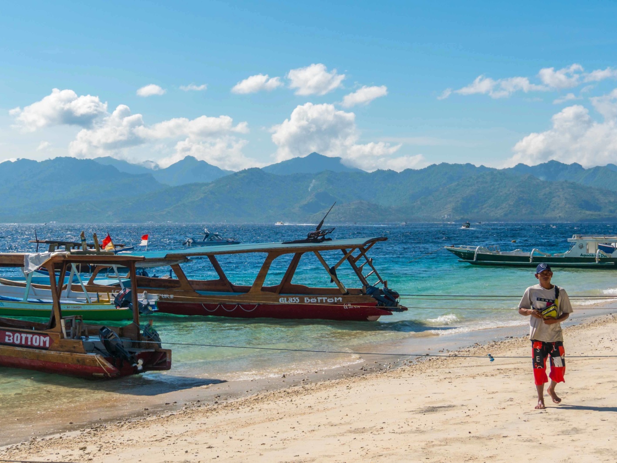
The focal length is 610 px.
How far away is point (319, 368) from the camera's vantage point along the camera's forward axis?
49.1 feet

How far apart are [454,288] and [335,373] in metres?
21.6

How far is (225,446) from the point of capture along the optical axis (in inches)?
329

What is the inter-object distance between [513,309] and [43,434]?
66.2 ft

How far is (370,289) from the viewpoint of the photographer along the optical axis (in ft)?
72.6

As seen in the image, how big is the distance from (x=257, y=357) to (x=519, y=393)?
8128 mm

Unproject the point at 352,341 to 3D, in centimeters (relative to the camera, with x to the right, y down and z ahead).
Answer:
(134, 337, 1892)

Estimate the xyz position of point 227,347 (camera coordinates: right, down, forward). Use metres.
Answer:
(-2.38, 3.40, 17.90)

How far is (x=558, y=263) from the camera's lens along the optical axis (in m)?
47.5

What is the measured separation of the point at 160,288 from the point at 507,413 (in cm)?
1866

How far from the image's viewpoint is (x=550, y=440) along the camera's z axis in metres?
7.19

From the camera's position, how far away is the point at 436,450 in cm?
724

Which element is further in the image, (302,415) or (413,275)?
(413,275)

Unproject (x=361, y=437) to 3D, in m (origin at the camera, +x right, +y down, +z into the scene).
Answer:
(0.70, 2.73, 8.20)

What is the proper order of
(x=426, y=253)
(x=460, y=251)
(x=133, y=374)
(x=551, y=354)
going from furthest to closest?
1. (x=426, y=253)
2. (x=460, y=251)
3. (x=133, y=374)
4. (x=551, y=354)

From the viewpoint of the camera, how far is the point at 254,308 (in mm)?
23021

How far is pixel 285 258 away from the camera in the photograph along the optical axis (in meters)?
62.7

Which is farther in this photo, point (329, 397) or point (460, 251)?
point (460, 251)

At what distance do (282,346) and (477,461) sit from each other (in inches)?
467

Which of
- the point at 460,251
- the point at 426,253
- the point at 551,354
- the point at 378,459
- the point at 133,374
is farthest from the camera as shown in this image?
the point at 426,253

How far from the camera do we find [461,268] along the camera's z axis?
49.5 meters

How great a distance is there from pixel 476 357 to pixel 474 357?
0.05 metres

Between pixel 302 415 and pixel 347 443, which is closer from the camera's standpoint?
pixel 347 443
